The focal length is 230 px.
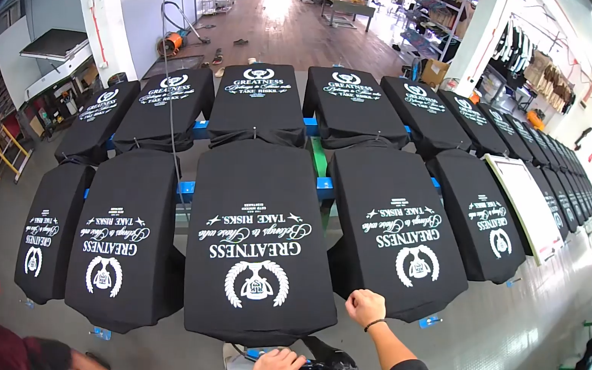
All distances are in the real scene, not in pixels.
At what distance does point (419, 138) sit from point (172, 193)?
3.814 ft

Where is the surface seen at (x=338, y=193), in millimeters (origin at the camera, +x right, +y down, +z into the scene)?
(151, 30, 828)

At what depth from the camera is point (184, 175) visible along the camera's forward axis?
74.37 inches

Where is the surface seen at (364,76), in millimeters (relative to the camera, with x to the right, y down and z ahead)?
(426, -696, 1330)

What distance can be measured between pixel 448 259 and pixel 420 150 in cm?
64.8

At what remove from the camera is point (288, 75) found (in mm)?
1216

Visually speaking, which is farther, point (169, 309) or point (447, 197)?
point (447, 197)

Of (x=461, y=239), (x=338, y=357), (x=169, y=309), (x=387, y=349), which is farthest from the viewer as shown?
(x=461, y=239)

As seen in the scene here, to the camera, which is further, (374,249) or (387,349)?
(374,249)

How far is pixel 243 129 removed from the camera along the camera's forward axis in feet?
3.030

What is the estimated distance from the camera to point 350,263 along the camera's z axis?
68.5cm

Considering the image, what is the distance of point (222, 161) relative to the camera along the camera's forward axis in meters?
0.807

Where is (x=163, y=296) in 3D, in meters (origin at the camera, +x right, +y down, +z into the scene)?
(-0.401, 0.329, 0.562)

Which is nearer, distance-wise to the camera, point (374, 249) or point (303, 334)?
point (303, 334)

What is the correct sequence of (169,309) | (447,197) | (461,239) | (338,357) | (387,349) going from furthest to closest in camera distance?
(447,197)
(461,239)
(169,309)
(338,357)
(387,349)

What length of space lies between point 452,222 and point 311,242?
64.4 cm

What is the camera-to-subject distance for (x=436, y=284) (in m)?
0.603

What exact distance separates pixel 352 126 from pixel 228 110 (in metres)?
0.558

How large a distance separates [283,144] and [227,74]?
0.654m

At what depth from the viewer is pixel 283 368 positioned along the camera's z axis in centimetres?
39.5

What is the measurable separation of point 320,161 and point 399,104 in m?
0.627

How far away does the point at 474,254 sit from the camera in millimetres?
694

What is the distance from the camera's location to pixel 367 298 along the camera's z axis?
0.528 meters
